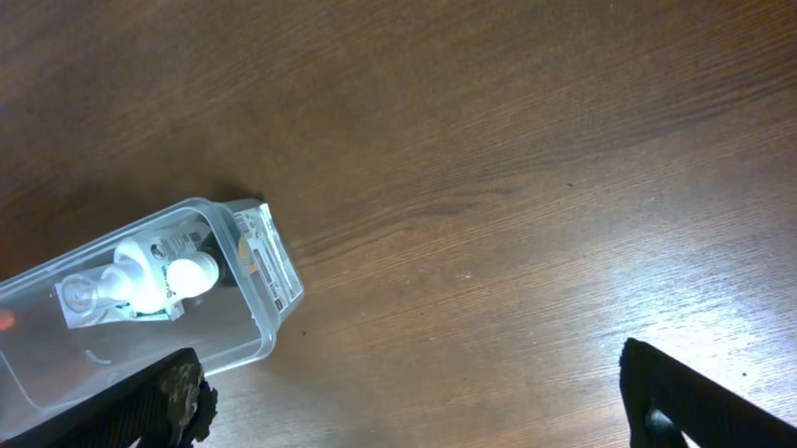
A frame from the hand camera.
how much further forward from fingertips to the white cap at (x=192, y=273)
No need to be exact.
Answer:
172 mm
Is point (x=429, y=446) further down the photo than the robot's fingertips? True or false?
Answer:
true
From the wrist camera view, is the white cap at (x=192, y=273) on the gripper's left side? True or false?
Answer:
true
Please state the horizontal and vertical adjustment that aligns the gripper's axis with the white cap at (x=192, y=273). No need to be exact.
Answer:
145 mm to the left and 80 mm down
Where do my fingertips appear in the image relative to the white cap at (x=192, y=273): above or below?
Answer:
below
